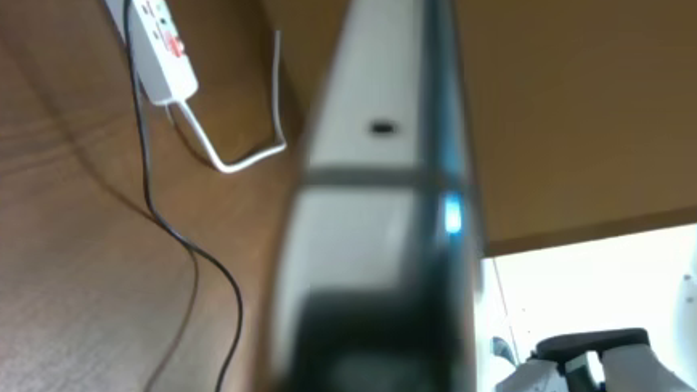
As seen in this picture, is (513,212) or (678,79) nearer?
(678,79)

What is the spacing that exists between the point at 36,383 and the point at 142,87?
277 millimetres

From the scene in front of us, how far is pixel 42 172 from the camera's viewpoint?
37.5cm

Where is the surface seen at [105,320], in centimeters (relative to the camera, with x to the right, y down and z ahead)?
(-17.2, 8.9, 39.1)

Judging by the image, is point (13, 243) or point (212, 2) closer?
point (13, 243)

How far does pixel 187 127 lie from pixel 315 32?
0.39 m

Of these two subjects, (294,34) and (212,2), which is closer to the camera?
(212,2)

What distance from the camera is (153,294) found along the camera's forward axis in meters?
0.45

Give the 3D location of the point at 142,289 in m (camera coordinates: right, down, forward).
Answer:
(-0.163, 0.076, 0.437)

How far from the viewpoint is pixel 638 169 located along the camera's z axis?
83.2cm

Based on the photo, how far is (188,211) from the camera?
0.53m

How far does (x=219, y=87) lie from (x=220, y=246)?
0.20 meters

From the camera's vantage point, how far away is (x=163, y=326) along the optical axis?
44.8 cm

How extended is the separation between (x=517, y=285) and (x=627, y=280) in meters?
0.65

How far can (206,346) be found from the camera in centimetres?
49.9

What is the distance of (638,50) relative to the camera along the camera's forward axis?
0.77 m

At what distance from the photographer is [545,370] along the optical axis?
0.53 meters

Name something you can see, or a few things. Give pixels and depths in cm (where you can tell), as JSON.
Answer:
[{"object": "phone", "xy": [379, 153]}, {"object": "strip", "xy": [154, 16], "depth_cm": 50.8}]
